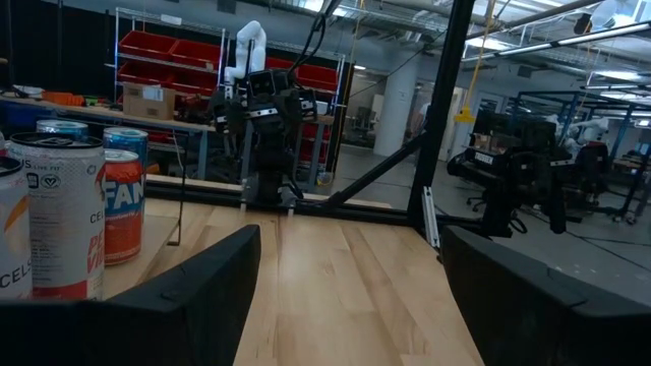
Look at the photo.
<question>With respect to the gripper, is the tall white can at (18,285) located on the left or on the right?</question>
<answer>left</answer>
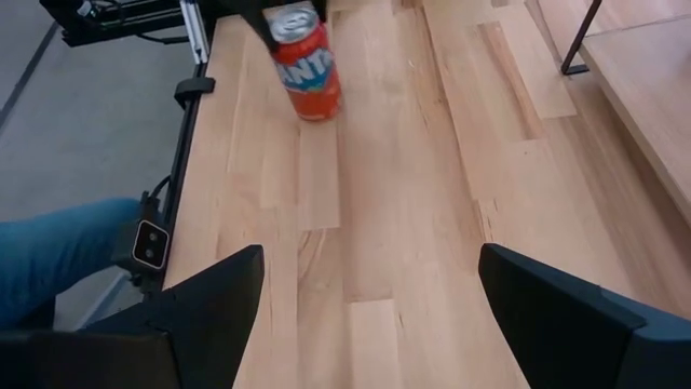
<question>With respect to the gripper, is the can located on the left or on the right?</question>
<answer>left</answer>
